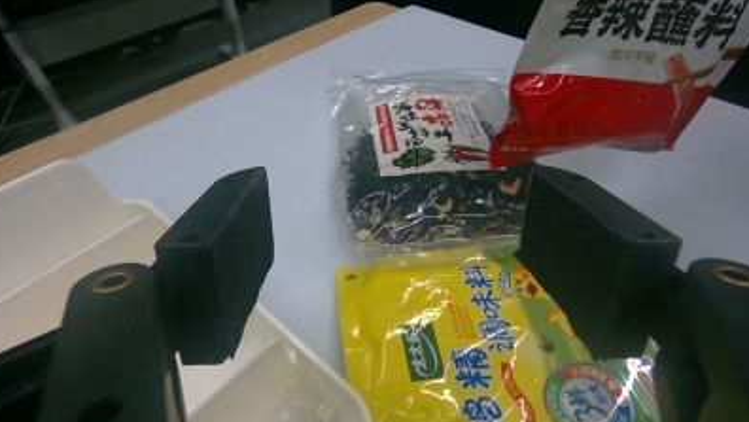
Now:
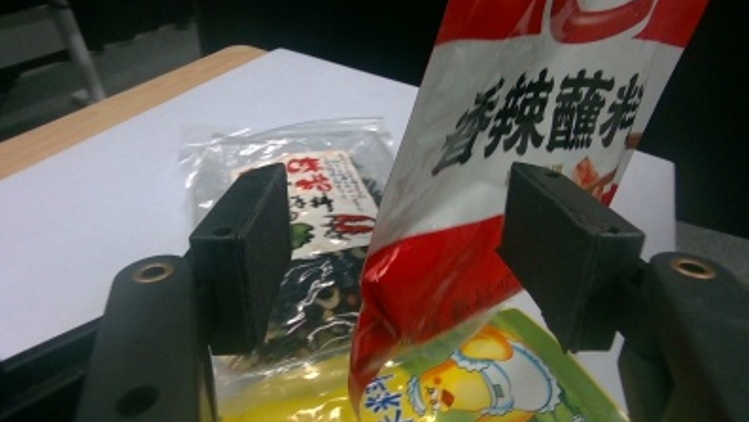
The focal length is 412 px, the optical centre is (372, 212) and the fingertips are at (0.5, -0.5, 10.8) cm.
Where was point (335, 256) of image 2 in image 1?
[451, 174]
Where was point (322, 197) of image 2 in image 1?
[444, 130]
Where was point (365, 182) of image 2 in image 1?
[482, 124]
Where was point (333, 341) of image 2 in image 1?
[444, 237]
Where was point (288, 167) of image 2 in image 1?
[416, 105]
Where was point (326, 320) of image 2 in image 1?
[440, 220]
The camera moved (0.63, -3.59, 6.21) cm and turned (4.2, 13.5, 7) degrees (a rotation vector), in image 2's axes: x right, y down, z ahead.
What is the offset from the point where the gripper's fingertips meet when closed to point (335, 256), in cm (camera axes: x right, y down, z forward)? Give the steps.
Same point in image 1: (451, 174)
Lens distortion: small
Without the rotation = (451, 174) rotated by (-4.2, -13.5, -7) degrees = (350, 201)
Shift in y = 201 - 256 = -55 px
Pixels from centre = 201 - 212 = -11 px
Depth = (focal length * move down - pixels from centre * move ahead) / shift = (412 * (-3.59) - (-11) * 6.21) / (-55) = (-1479.08 - (-68.31)) / (-55) = -1410.77 / (-55) = 25.7 cm
Right of the camera = (x - centre x) * depth / focal length = (335 - 372) * 25.7 / 412 = -2.3 cm
Down from the camera = (y - centre y) * depth / focal length = (256 - 212) * 25.7 / 412 = 2.7 cm
Offset = (right, down, depth) - fingertips = (-2.3, 2.7, 25.7) - (0.5, -0.5, 10.8) = (-2.8, 3.2, 14.9) cm
Between the fingers? no
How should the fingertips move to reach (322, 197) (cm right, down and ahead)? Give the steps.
Same point in image 1: (444, 130)
Lens distortion: small
Without the rotation = (444, 130) rotated by (-4.2, -13.5, -7) degrees = (338, 160)
Shift in y = 160 - 197 = -37 px
Pixels from centre = 160 - 212 = -52 px
Depth = (focal length * move down - pixels from centre * move ahead) / shift = (412 * (-3.59) - (-52) * 6.21) / (-37) = (-1479.08 - (-322.92)) / (-37) = -1156.16 / (-37) = 31.2 cm
Right of the camera = (x - centre x) * depth / focal length = (322 - 372) * 31.2 / 412 = -3.8 cm
Down from the camera = (y - centre y) * depth / focal length = (197 - 212) * 31.2 / 412 = -1.1 cm
Offset = (right, down, depth) - fingertips = (-3.8, -1.1, 31.2) - (0.5, -0.5, 10.8) = (-4.3, -0.6, 20.4) cm
Between the fingers? no
